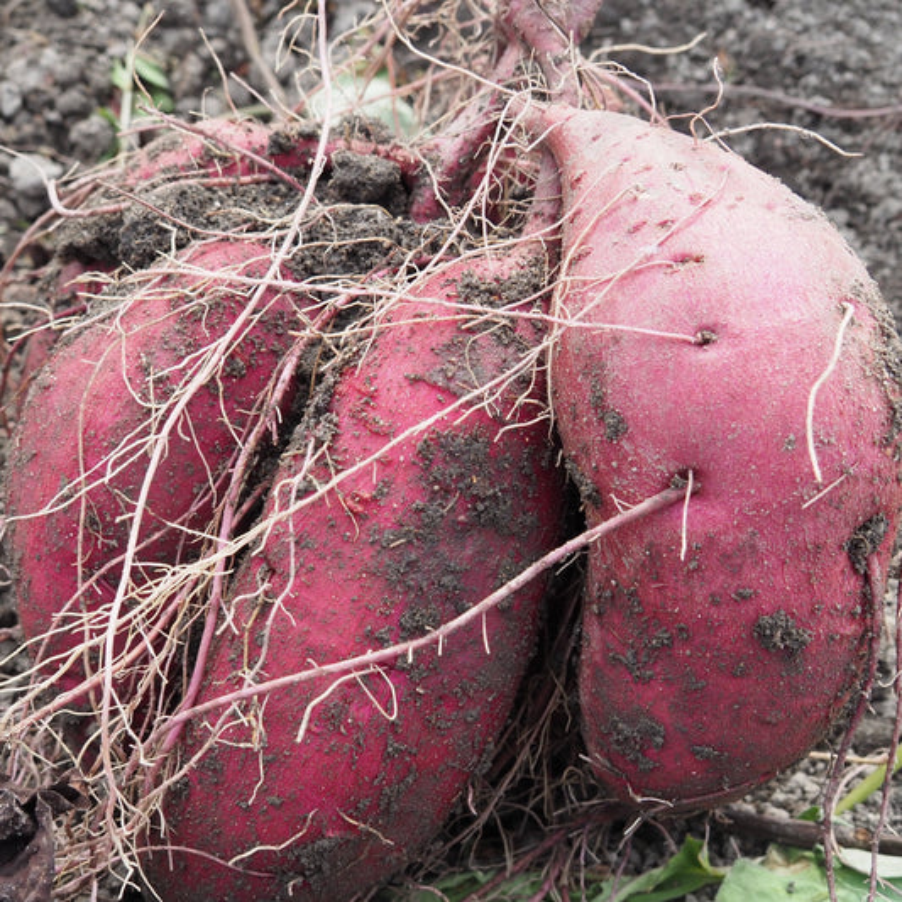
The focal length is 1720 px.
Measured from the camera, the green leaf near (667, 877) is 44.5cm away.
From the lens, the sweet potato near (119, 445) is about 42.1cm away.
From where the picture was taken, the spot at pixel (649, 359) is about 38.4cm away.
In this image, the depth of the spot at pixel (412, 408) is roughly 40.7cm.
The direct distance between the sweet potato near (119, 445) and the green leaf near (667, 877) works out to 17.8cm.
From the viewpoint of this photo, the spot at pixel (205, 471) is 42.5cm away.
